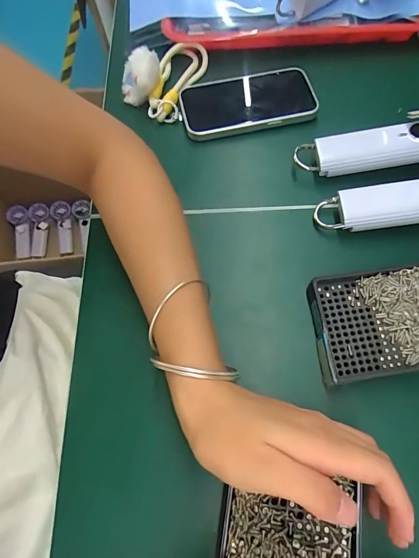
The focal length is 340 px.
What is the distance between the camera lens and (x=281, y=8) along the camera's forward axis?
38.2 centimetres

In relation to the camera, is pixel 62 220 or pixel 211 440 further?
pixel 62 220

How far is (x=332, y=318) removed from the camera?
27.7 centimetres

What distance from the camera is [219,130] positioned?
1.201 feet

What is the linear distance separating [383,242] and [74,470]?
33.9cm

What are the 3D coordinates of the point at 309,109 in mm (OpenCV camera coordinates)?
(109, -180, 360)

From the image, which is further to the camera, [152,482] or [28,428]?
[28,428]

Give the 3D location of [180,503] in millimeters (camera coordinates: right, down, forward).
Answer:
(-23, 187, 278)

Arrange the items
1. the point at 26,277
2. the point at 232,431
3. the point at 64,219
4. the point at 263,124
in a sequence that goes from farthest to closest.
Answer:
the point at 64,219 → the point at 26,277 → the point at 263,124 → the point at 232,431

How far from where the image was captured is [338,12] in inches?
15.82

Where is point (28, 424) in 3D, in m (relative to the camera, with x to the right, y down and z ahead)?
(-0.160, 0.132, 0.319)

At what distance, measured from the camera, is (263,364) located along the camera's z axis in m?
0.281

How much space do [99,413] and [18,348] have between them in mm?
117

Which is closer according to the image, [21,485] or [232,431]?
[232,431]

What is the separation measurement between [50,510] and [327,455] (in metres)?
0.301

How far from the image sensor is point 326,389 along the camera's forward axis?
0.867 feet

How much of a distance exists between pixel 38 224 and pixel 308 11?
3.131ft

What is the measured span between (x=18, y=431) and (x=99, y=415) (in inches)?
3.21

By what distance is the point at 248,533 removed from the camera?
21.6 cm

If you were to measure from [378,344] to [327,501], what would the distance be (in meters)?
0.142

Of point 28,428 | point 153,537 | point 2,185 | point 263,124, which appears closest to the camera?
point 153,537

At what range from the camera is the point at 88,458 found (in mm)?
286

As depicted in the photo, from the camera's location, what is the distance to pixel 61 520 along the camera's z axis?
26.5 centimetres
